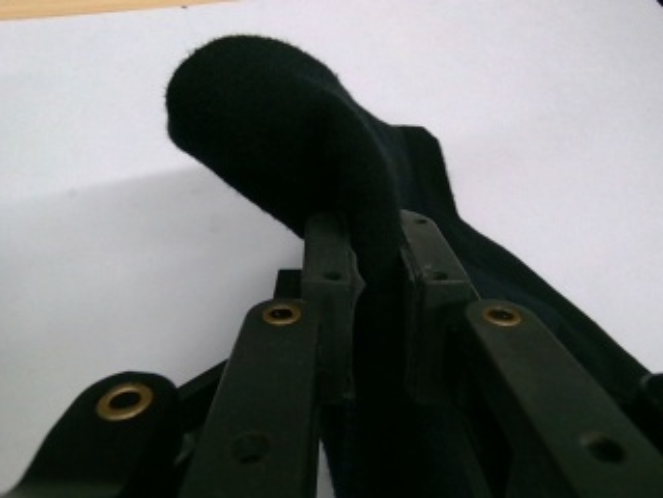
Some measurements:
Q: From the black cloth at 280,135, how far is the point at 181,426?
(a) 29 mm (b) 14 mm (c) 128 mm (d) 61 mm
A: d
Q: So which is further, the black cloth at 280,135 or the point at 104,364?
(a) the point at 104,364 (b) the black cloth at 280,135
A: a
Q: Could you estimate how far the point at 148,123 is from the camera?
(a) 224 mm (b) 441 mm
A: a
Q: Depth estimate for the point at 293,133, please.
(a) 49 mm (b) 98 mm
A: b
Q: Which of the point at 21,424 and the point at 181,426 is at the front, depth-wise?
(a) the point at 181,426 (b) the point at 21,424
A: a
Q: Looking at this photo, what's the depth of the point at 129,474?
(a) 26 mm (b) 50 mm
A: b
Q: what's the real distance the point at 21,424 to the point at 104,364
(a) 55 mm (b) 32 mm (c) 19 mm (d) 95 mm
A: b
